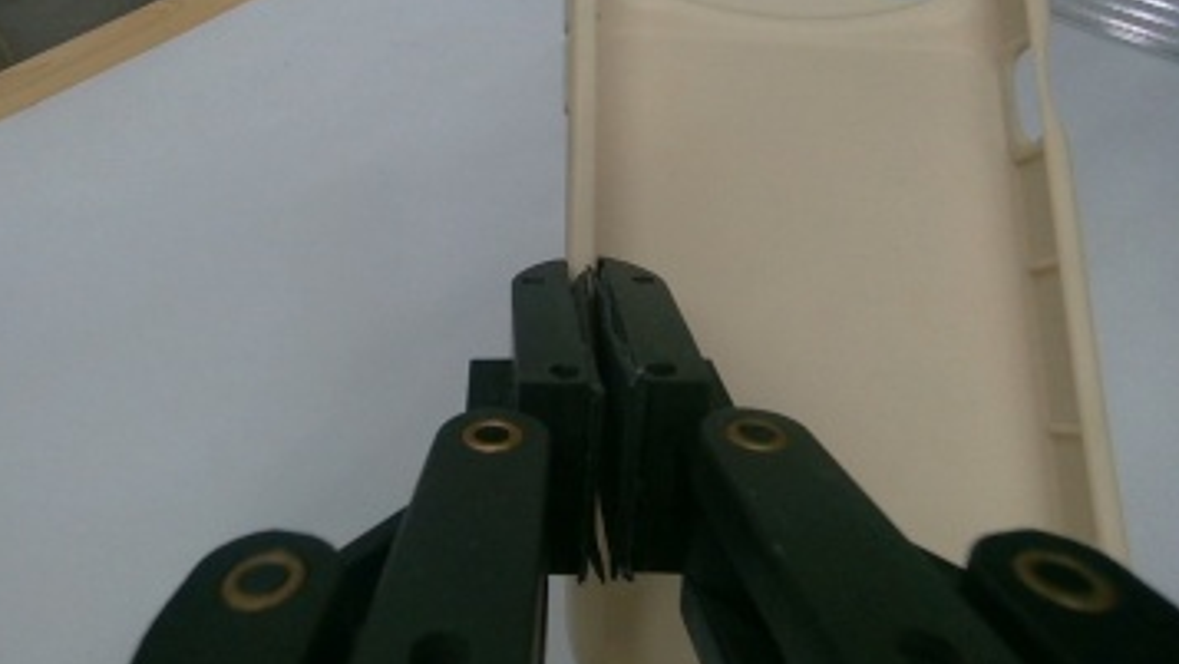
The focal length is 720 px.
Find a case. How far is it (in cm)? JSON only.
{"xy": [817, 170], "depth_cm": 11.3}
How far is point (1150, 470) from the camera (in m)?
0.170
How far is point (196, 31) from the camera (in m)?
0.369
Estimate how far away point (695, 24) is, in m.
0.120
